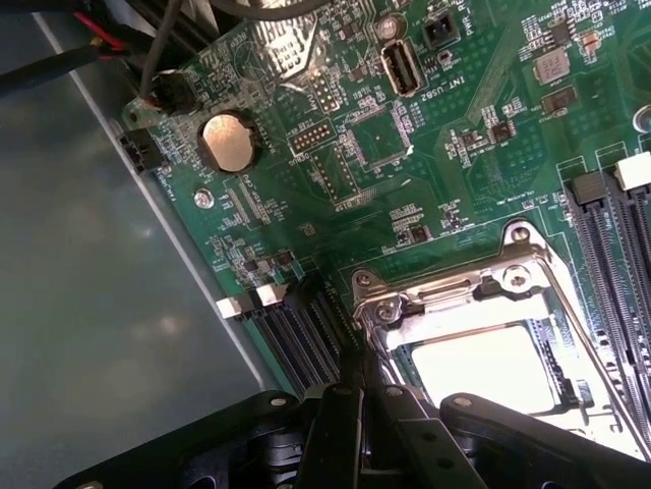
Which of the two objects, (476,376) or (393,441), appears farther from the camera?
(476,376)

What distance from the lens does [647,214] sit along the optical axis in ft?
0.366

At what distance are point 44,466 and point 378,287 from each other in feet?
0.368

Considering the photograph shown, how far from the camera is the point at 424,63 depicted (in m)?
0.115

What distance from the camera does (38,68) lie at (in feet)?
0.354

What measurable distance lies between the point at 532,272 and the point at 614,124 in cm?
4.7

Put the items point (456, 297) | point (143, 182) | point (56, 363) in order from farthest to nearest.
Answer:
point (143, 182) → point (456, 297) → point (56, 363)

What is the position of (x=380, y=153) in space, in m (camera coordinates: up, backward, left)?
(0.031, -0.129, -0.018)

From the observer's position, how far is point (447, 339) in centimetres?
14.2

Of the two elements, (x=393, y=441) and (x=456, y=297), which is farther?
(x=456, y=297)

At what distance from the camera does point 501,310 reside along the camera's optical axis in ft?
0.431

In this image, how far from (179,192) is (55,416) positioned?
0.286 ft

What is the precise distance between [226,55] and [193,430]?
11.3 cm

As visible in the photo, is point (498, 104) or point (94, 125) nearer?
point (498, 104)

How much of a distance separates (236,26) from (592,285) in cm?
13.9

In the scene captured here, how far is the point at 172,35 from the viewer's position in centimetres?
14.0

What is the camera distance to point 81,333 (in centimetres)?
12.0

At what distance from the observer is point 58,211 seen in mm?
125

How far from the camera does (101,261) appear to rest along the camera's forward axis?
13.3 centimetres

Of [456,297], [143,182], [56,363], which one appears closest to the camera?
[56,363]

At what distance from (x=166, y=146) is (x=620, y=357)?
0.177 metres

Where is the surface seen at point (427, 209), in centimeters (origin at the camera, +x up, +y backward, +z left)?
(1.3, -13.3, -3.4)

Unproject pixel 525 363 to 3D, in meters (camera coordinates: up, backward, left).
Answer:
(-0.039, -0.137, -0.069)
